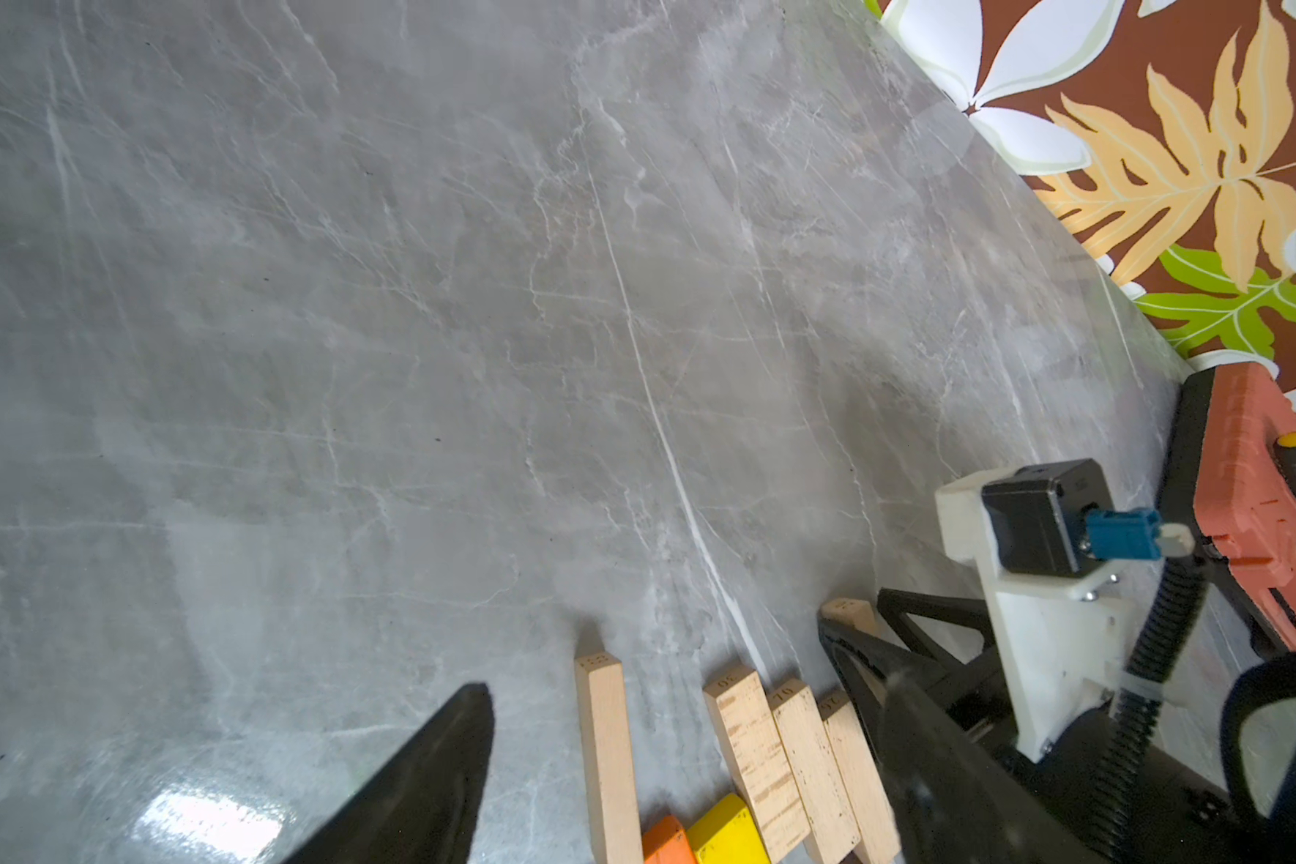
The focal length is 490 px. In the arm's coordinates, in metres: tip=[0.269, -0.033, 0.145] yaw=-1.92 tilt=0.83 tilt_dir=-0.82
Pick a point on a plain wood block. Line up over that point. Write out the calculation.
Plain wood block: pixel (616, 843)
Going straight down, the gripper lands at: (545, 632)
Error right in the image ≈ 0.028 m
Error up in the image ≈ -0.072 m
Image right, in the arm's axes = (cos(yaw), sin(yaw)) = (cos(-1.92), sin(-1.92)) = (-0.342, -0.940)
Image up, in the arm's axes = (-sin(yaw), cos(yaw)) = (0.940, -0.342)
Move = error right · image right + error up · image up = 0.028 · (-0.342, -0.940) + (-0.072) · (0.940, -0.342) = (-0.077, -0.002) m
Target = tip + move = (0.269, -0.033) + (-0.077, -0.002) = (0.192, -0.035) m
Distance to move = √((-0.077)² + (-0.002)²) = 0.077 m
Lined up before moving (within 0.02 m)? 0.077 ≥ 0.02, so no
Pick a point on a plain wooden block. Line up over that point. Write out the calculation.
Plain wooden block: pixel (739, 709)
Going straight down, the gripper lands at: (545, 632)
Error right in the image ≈ 0.088 m
Error up in the image ≈ -0.035 m
Image right, in the arm's axes = (cos(yaw), sin(yaw)) = (cos(-1.92), sin(-1.92)) = (-0.342, -0.940)
Image up, in the arm's axes = (-sin(yaw), cos(yaw)) = (0.940, -0.342)
Move = error right · image right + error up · image up = 0.088 · (-0.342, -0.940) + (-0.035) · (0.940, -0.342) = (-0.063, -0.071) m
Target = tip + move = (0.269, -0.033) + (-0.063, -0.071) = (0.206, -0.104) m
Distance to move = √((-0.063)² + (-0.071)²) = 0.095 m
Lined up before moving (within 0.02 m)? 0.095 ≥ 0.02, so no
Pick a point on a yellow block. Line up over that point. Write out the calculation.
Yellow block: pixel (728, 849)
Going straight down, the gripper lands at: (545, 632)
Error right in the image ≈ 0.082 m
Error up in the image ≈ -0.087 m
Image right, in the arm's axes = (cos(yaw), sin(yaw)) = (cos(-1.92), sin(-1.92)) = (-0.342, -0.940)
Image up, in the arm's axes = (-sin(yaw), cos(yaw)) = (0.940, -0.342)
Move = error right · image right + error up · image up = 0.082 · (-0.342, -0.940) + (-0.087) · (0.940, -0.342) = (-0.110, -0.047) m
Target = tip + move = (0.269, -0.033) + (-0.110, -0.047) = (0.159, -0.080) m
Distance to move = √((-0.110)² + (-0.047)²) = 0.120 m
Lined up before moving (within 0.02 m)? 0.120 ≥ 0.02, so no
